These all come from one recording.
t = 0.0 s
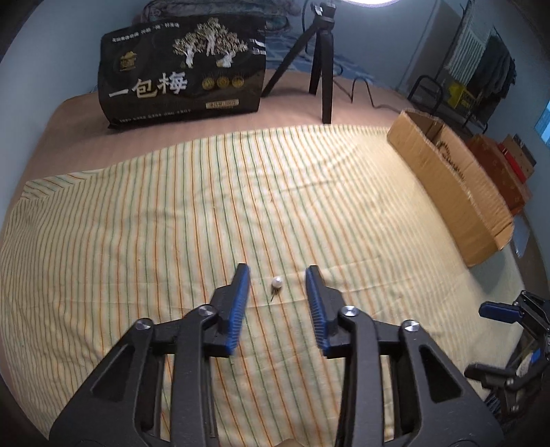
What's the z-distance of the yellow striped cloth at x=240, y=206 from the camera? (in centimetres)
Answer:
Estimated at 19 cm.
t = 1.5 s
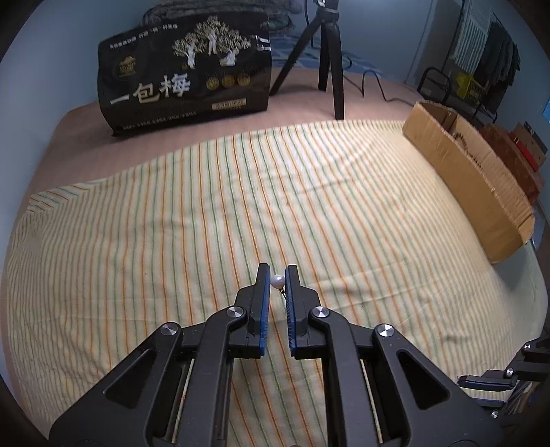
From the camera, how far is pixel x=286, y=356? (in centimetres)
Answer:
About 12 cm.
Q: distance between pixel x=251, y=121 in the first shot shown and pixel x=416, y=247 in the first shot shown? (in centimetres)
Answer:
I get 27 cm.
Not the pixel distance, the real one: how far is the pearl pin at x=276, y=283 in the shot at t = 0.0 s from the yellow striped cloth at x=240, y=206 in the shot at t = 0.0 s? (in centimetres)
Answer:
Approximately 8 cm.
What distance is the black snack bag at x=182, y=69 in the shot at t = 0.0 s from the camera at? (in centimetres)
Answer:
About 21 cm.
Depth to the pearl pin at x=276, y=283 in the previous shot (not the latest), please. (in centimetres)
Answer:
It's 16 cm away.
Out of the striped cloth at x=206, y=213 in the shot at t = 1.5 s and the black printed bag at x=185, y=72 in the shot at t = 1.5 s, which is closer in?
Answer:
The striped cloth is closer.
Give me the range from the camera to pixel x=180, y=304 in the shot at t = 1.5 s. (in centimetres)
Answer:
About 13 cm from the camera.
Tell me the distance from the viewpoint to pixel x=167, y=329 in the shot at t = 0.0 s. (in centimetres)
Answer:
Depth: 7 cm.
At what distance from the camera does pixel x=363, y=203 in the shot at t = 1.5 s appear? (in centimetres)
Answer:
It's 19 cm away.
